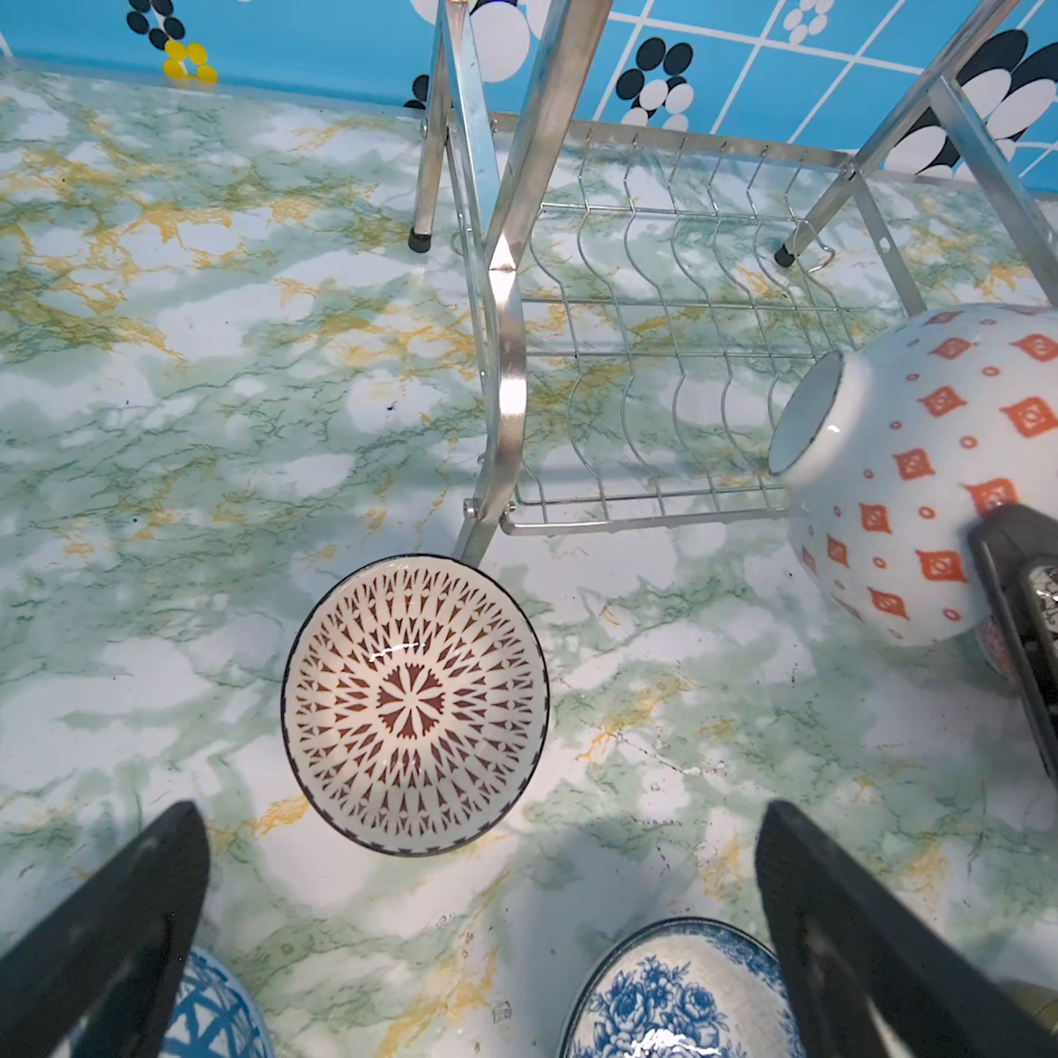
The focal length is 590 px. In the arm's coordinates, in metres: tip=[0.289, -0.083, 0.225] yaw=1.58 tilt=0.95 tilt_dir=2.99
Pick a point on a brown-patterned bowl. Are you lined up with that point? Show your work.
Brown-patterned bowl: at (413, 704)
Where the gripper would land, going straight down: (378, 821)
Error right in the image ≈ 0.017 m
Error up in the image ≈ 0.048 m
Image right, in the arm's axes = (cos(yaw), sin(yaw)) = (cos(1.58), sin(1.58)) = (-0.009, 1.000)
Image up, in the arm's axes = (-sin(yaw), cos(yaw)) = (-1.000, -0.009)
Move = error right · image right + error up · image up = 0.017 · (-0.009, 1.000) + 0.048 · (-1.000, -0.009) = (-0.048, 0.017) m
Target = tip + move = (0.289, -0.083) + (-0.048, 0.017) = (0.241, -0.066) m
Distance to move = √((-0.048)² + 0.017²) = 0.051 m
Lined up (within 0.02 m)? 0.051 ≥ 0.02, so no
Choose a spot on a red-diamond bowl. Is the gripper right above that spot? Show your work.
Red-diamond bowl: at (953, 459)
Where the gripper would land, going straight down: (378, 821)
Error right in the image ≈ 0.144 m
Error up in the image ≈ 0.087 m
Image right, in the arm's axes = (cos(yaw), sin(yaw)) = (cos(1.58), sin(1.58)) = (-0.009, 1.000)
Image up, in the arm's axes = (-sin(yaw), cos(yaw)) = (-1.000, -0.009)
Move = error right · image right + error up · image up = 0.144 · (-0.009, 1.000) + 0.087 · (-1.000, -0.009) = (-0.088, 0.143) m
Target = tip + move = (0.289, -0.083) + (-0.088, 0.143) = (0.201, 0.060) m
Distance to move = √((-0.088)² + 0.143²) = 0.168 m
Lined up (within 0.02 m)? 0.168 ≥ 0.02, so no
